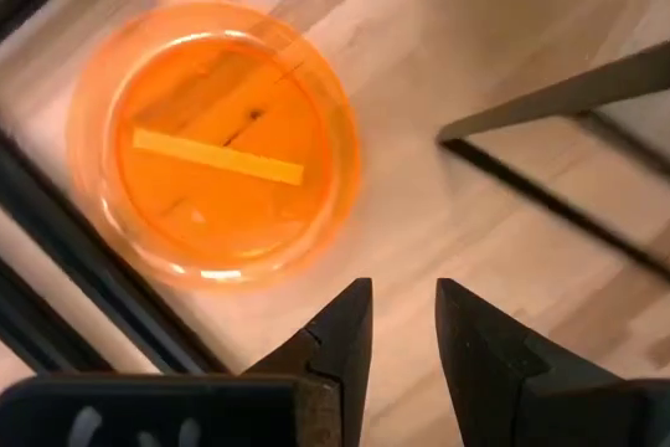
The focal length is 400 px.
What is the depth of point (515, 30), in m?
0.231
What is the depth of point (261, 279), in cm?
24.9
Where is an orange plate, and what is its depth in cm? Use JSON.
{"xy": [221, 214], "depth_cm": 24.0}
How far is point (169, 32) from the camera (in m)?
0.220
